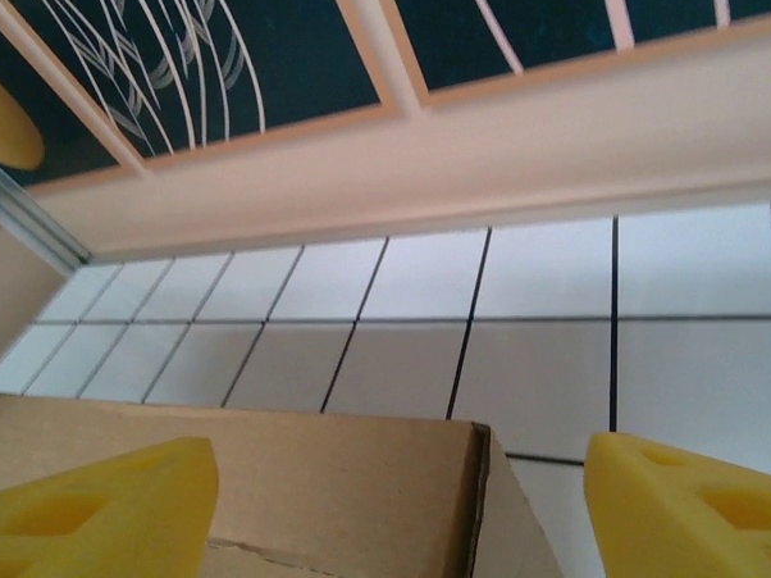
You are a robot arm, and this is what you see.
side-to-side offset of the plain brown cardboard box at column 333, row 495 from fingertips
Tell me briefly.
Best guess: 1.8 cm left.

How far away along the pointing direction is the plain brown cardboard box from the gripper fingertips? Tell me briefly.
The plain brown cardboard box: 3.4 cm.

